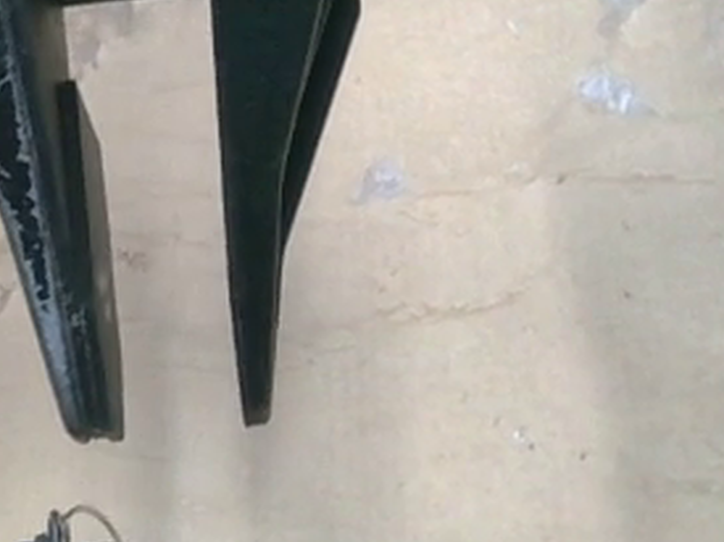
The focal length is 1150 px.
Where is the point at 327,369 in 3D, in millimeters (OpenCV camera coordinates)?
(-11, 29, 343)

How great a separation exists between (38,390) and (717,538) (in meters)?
0.210

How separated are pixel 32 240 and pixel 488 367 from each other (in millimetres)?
192

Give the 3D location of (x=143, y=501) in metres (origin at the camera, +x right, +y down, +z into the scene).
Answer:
(-0.066, 0.070, 0.341)

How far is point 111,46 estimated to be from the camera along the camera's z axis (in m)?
0.452

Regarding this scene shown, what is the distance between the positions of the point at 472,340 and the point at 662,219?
59 mm

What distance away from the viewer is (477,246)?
1.142ft

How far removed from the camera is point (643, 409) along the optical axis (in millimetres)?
308

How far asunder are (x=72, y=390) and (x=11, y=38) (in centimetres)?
5.3

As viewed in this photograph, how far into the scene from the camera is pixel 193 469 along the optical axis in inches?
13.42

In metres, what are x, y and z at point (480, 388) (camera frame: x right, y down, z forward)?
(0.030, 0.032, 0.325)

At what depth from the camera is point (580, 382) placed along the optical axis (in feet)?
1.038

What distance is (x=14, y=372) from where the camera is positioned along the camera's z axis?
384 mm

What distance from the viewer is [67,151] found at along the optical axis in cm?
16.4

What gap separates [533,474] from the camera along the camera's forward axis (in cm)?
30.8

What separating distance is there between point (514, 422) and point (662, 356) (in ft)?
0.129

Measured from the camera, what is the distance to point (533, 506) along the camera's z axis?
304mm
